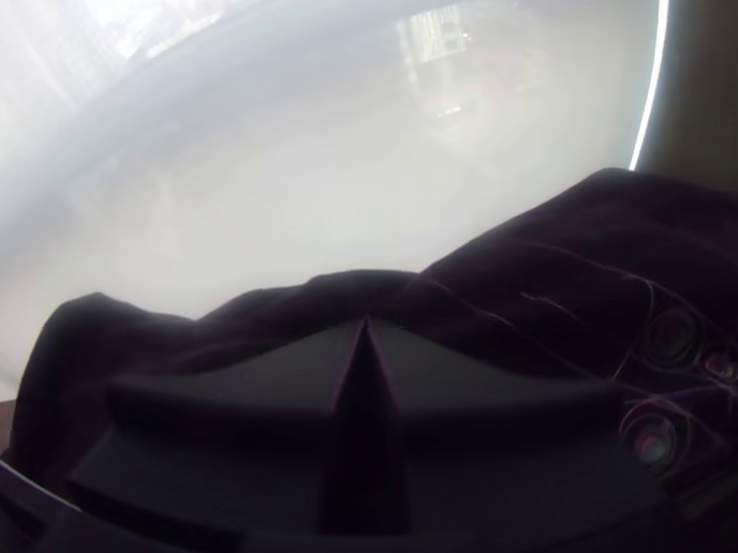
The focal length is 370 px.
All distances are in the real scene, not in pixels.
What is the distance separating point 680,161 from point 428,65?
496 millimetres

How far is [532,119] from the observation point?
341 mm

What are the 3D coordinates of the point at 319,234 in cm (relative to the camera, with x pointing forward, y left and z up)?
(39.9, 5.4, 4.6)

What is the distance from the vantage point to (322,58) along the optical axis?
0.819ft

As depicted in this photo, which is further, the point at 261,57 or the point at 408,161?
the point at 408,161

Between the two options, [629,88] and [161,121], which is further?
[629,88]

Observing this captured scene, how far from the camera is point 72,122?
0.726 ft

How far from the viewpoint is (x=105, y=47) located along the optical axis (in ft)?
0.607

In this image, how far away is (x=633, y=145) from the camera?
41.5 cm

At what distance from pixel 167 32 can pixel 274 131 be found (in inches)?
5.03

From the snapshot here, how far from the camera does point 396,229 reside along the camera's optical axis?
42.3 centimetres

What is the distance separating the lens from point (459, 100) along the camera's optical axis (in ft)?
1.005

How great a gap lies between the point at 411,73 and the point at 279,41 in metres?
0.115

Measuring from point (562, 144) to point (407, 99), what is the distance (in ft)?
0.714

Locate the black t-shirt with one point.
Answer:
(536,274)

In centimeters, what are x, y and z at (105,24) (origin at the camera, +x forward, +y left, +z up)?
(17.0, 19.8, 17.8)

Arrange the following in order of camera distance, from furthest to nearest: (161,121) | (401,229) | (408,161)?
1. (401,229)
2. (408,161)
3. (161,121)

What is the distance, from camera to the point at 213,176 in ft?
1.021
